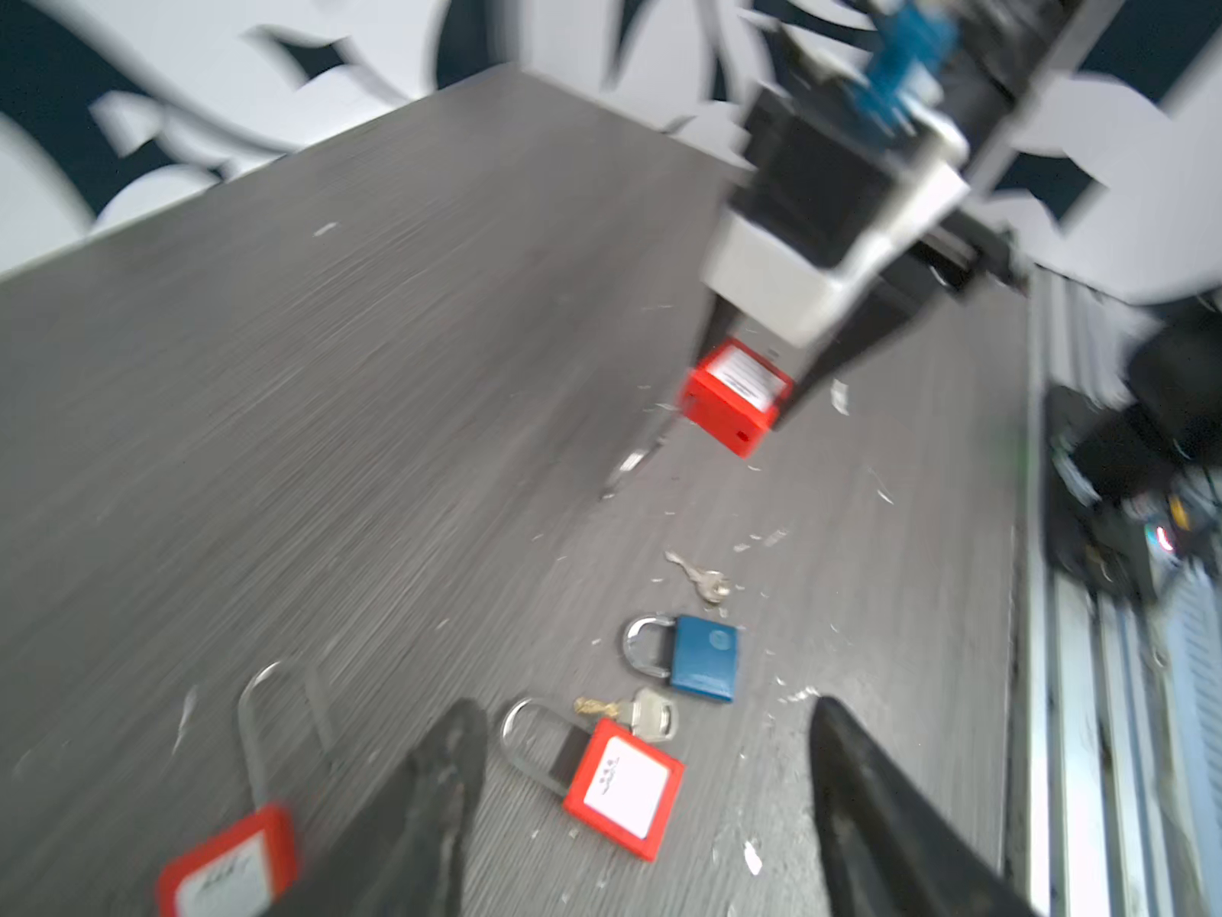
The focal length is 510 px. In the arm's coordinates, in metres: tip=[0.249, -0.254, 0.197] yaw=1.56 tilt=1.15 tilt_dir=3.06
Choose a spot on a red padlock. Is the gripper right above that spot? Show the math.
Red padlock: at (619, 794)
Going straight down, the gripper lands at: (584, 820)
Error right in the image ≈ 0.016 m
Error up in the image ≈ 0.009 m
Image right, in the arm's axes = (cos(yaw), sin(yaw)) = (cos(1.56), sin(1.56)) = (0.011, 1.000)
Image up, in the arm's axes = (-sin(yaw), cos(yaw)) = (-1.000, 0.011)
Move = error right × image right + error up × image up = 0.016 × (0.011, 1.000) + 0.009 × (-1.000, 0.011) = (-0.009, 0.016) m
New position = tip + move = (0.249, -0.254) + (-0.009, 0.016) = (0.240, -0.238) m
Length of the move = √((-0.009)² + 0.016²) = 0.018 m
Lined up (within 0.02 m)? 0.018 < 0.02, so yes
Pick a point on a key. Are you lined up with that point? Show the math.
Key: at (711, 584)
Going straight down, the gripper lands at: (584, 820)
Error right in the image ≈ 0.074 m
Error up in the image ≈ 0.114 m
Image right, in the arm's axes = (cos(yaw), sin(yaw)) = (cos(1.56), sin(1.56)) = (0.011, 1.000)
Image up, in the arm's axes = (-sin(yaw), cos(yaw)) = (-1.000, 0.011)
Move = error right × image right + error up × image up = 0.074 × (0.011, 1.000) + 0.114 × (-1.000, 0.011) = (-0.113, 0.075) m
New position = tip + move = (0.249, -0.254) + (-0.113, 0.075) = (0.136, -0.179) m
Length of the move = √((-0.113)² + 0.075²) = 0.136 m
Lined up (within 0.02 m)? 0.136 ≥ 0.02, so no
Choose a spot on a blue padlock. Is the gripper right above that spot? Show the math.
Blue padlock: at (706, 641)
Going straight down, the gripper lands at: (584, 820)
Error right in the image ≈ 0.063 m
Error up in the image ≈ 0.076 m
Image right, in the arm's axes = (cos(yaw), sin(yaw)) = (cos(1.56), sin(1.56)) = (0.011, 1.000)
Image up, in the arm's axes = (-sin(yaw), cos(yaw)) = (-1.000, 0.011)
Move = error right × image right + error up × image up = 0.063 × (0.011, 1.000) + 0.076 × (-1.000, 0.011) = (-0.075, 0.064) m
New position = tip + move = (0.249, -0.254) + (-0.075, 0.064) = (0.174, -0.190) m
Length of the move = √((-0.075)² + 0.064²) = 0.099 m
Lined up (within 0.02 m)? 0.099 ≥ 0.02, so no
